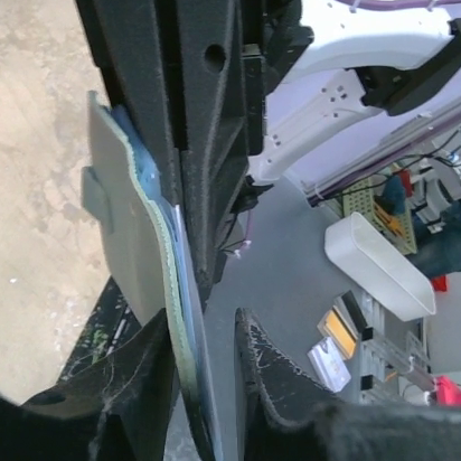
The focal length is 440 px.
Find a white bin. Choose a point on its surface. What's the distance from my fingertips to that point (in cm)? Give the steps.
Where the fingertips would meet: pixel (207, 317), depth ~ 14.8 cm
White bin: pixel (356, 246), depth ~ 90.6 cm
Ahead = object depth - fingertip depth = 90.6 - 14.8 = 75.8 cm
Right of the fingertips ~ 26.8 cm
Down from the fingertips ~ -2.0 cm
Distance = sqrt(ahead**2 + right**2 + down**2) = sqrt(75.8**2 + 26.8**2 + (-2.0)**2) = 80.4 cm
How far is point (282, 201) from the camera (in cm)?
92.5
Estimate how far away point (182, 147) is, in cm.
15.6
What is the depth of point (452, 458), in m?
0.030
